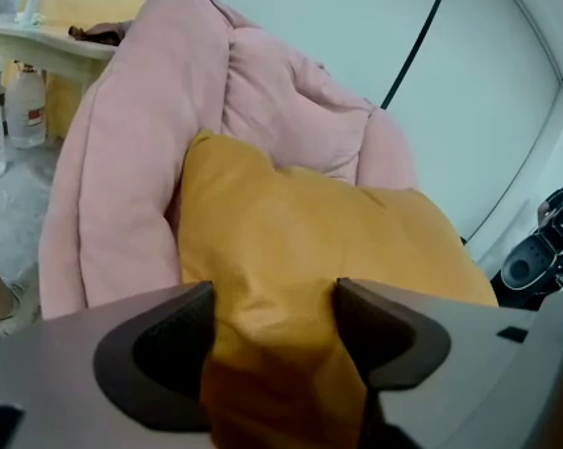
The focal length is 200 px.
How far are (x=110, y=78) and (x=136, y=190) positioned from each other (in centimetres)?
8.6

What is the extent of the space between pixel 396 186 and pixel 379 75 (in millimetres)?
986

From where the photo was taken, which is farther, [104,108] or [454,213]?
[454,213]

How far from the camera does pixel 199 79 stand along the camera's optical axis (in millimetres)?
155

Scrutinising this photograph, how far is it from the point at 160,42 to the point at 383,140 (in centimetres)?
50.0

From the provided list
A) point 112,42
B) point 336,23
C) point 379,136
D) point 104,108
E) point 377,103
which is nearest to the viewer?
point 104,108

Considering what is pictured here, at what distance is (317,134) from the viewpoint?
12.95 inches

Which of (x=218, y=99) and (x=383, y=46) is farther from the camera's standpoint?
(x=383, y=46)

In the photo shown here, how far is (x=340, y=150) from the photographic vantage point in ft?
1.247

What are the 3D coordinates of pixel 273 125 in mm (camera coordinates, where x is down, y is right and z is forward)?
(-149, -11, 277)

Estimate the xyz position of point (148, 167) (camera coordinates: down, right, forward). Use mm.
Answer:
(-34, -87, 111)

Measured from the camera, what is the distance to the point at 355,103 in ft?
1.204

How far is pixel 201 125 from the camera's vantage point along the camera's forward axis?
0.577 feet

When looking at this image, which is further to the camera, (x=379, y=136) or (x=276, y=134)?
(x=379, y=136)

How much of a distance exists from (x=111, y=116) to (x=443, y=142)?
1.770 meters

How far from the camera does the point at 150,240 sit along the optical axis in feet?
0.367

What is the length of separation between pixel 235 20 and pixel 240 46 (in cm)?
6.3

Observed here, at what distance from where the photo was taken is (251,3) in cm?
68.8

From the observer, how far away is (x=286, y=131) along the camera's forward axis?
0.292m

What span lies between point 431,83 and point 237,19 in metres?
1.407

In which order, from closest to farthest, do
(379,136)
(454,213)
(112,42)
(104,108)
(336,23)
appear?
(104,108) → (112,42) → (379,136) → (336,23) → (454,213)

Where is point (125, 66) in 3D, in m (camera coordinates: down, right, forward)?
(-0.110, -0.115, 0.092)

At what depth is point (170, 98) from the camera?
123 mm
